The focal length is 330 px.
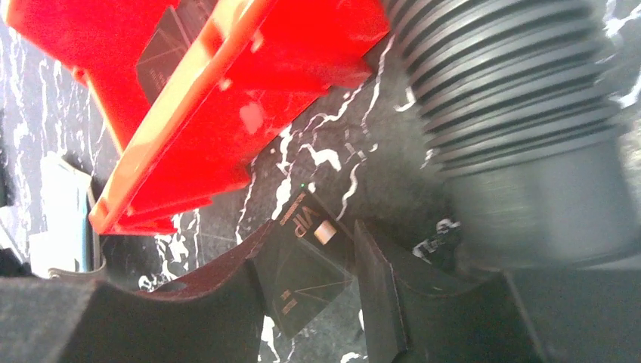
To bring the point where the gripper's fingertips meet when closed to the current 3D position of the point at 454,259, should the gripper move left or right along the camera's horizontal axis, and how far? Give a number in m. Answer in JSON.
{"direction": "right", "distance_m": 0.056}

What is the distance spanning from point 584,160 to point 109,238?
36.7cm

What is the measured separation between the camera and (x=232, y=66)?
3.35 inches

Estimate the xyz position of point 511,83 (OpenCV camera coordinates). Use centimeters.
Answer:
(4.5, -2.4, 7.6)

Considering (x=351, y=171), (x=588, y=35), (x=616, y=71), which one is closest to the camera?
(x=588, y=35)

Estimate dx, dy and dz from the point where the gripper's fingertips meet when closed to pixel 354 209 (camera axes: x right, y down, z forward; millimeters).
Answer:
(18, -7, 5)

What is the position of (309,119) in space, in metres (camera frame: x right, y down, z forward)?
(-0.006, -0.032, 0.161)

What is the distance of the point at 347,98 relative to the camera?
14.7 cm

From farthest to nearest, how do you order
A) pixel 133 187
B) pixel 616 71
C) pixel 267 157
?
pixel 267 157
pixel 133 187
pixel 616 71

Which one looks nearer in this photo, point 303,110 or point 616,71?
point 616,71

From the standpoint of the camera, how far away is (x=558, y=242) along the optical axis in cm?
7.6

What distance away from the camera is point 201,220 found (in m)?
0.225

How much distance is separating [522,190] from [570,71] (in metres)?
0.028

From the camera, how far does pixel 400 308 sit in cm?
7.5

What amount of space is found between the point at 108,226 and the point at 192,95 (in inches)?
3.14

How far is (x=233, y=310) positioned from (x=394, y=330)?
0.129ft

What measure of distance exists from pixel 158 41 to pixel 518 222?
0.207 metres

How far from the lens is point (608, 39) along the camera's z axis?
9.4 centimetres

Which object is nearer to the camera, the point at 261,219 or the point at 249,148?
the point at 249,148

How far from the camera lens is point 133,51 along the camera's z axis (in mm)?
198

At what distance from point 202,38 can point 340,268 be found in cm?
11.7

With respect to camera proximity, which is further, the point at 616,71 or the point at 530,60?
the point at 616,71

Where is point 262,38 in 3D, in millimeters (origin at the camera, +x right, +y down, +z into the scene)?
(-15, -37, 81)

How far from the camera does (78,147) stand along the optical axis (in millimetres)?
322

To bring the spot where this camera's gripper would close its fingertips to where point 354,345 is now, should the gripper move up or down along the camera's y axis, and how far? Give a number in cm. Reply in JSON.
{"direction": "down", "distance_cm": 6.4}

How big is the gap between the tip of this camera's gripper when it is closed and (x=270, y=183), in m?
0.047

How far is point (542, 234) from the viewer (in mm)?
77
